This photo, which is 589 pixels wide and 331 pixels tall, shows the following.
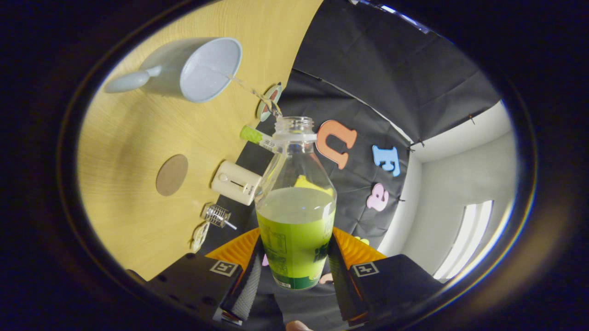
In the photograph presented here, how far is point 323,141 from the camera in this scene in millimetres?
892

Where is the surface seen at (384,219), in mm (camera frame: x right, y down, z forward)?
(745, 508, 1057)

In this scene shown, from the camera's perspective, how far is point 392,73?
0.61 meters

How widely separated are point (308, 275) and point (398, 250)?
1990mm

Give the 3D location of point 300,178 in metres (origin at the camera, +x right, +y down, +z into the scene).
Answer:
(0.001, 0.008, 0.098)

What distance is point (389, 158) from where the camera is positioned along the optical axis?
3.624ft

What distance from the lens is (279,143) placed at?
0.341 feet

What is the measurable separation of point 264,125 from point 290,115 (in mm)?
173

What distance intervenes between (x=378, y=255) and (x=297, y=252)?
0.06m

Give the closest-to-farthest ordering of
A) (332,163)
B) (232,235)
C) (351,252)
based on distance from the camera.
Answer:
(351,252)
(232,235)
(332,163)

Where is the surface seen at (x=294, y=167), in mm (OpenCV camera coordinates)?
(-3, -1, 100)

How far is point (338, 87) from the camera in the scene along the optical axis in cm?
93.5

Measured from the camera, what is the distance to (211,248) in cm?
62.7

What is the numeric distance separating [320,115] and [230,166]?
679mm

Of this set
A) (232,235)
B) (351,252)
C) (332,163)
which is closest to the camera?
(351,252)

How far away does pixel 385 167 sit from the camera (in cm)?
107.9

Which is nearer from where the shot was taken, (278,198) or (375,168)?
(278,198)

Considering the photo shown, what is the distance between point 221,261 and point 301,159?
0.10 meters

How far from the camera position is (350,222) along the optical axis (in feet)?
3.06

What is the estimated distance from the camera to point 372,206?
1.00 metres

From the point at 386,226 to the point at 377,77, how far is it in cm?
138.6

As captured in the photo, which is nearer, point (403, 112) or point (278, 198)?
point (278, 198)
